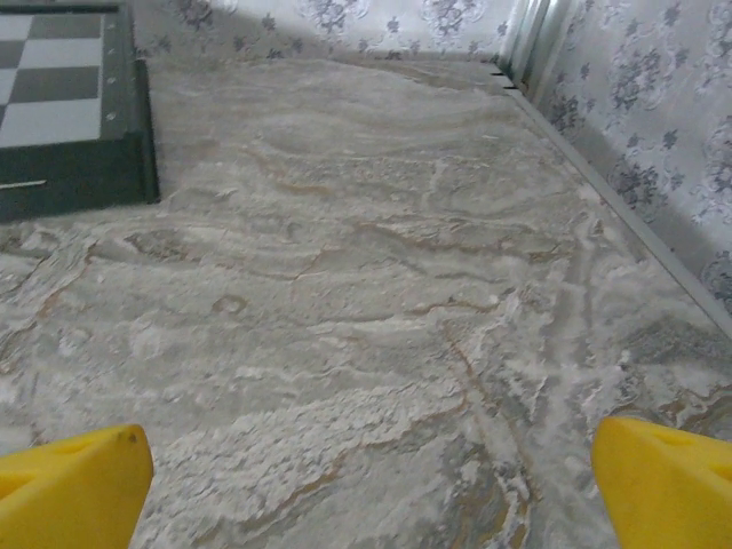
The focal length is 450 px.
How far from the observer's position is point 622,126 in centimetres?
37.3

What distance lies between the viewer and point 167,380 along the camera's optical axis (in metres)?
0.172

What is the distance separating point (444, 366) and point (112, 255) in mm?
163

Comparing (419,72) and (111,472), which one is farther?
(419,72)

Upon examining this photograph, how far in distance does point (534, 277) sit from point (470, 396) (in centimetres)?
8.3

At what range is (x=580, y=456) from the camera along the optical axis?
168mm

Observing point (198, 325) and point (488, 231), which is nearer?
point (198, 325)

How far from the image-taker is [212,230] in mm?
230

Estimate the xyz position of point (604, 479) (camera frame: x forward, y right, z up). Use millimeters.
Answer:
(92, 49, -42)

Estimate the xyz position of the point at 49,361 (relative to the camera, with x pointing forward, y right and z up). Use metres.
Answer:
(0.171, -0.123, -0.034)

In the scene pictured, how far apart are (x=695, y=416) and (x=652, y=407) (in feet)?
0.060

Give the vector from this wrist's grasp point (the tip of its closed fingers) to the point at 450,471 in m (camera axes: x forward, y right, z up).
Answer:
(0.066, 0.029, -0.035)

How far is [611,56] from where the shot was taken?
14.88 inches

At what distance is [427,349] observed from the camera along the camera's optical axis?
194 mm

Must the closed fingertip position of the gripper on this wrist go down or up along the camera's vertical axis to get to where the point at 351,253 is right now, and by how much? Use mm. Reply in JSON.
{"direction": "up", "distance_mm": 47}

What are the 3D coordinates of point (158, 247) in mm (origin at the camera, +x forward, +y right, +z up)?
(218, -102, 13)

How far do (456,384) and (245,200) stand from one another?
0.151 m

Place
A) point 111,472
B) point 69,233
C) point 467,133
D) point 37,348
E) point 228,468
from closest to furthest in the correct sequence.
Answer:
1. point 111,472
2. point 228,468
3. point 37,348
4. point 69,233
5. point 467,133

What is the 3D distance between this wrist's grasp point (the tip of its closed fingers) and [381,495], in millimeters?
71

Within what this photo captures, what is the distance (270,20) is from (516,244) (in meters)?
0.308

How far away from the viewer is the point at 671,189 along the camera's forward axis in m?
0.334

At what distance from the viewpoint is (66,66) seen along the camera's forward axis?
0.810ft

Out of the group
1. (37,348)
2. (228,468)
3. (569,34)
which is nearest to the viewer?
(228,468)

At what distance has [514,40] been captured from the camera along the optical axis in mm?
457

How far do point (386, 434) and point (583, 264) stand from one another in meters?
0.149

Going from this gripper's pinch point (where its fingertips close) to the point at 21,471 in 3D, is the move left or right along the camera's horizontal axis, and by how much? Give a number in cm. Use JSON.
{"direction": "left", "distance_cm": 5.8}

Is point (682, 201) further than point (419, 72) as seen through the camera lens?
No
